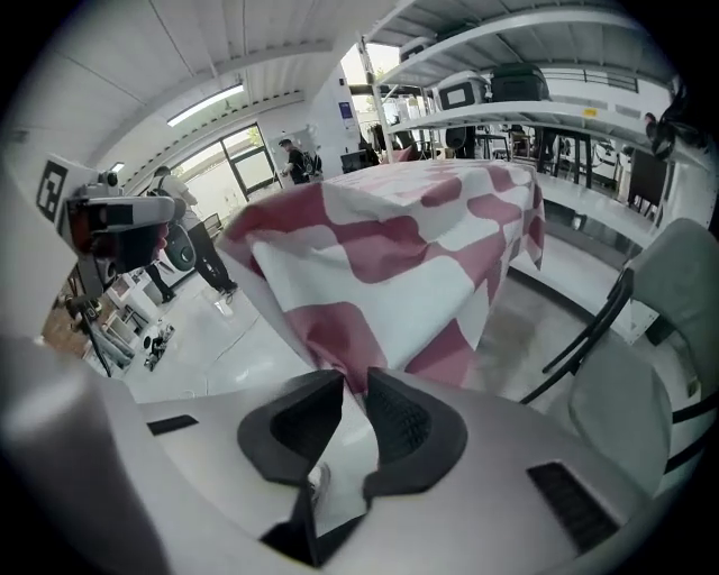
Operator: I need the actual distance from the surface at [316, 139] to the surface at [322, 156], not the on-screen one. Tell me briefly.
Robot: That's roughly 0.42 m.
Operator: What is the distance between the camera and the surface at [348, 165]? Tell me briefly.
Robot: Somewhere near 3.64 m.
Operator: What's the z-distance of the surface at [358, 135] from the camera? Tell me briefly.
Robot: About 3.53 m.
